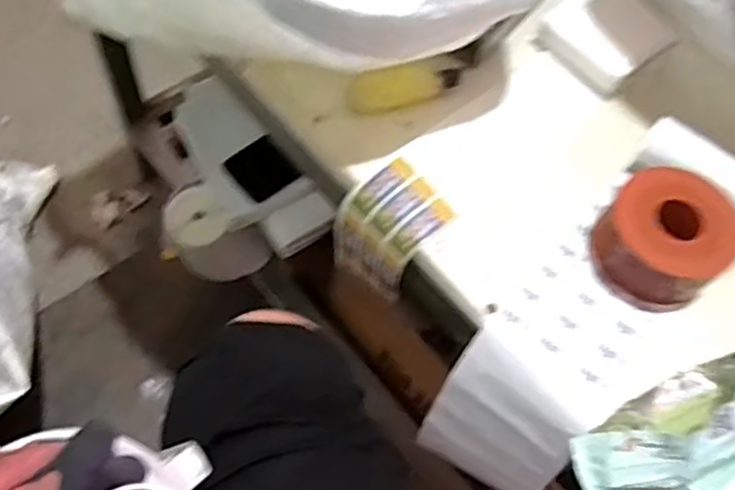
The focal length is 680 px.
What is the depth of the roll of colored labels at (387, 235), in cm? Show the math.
Edges: (414, 164), (337, 265)
Physical size ~ 11.2 cm
Size in the image = sqrt((414 - 337)**2 + (265 - 164)**2) = 127 px
Depth = focal length * physical size / size in the image = 680 * 11.2 / 127 = 60.0 cm
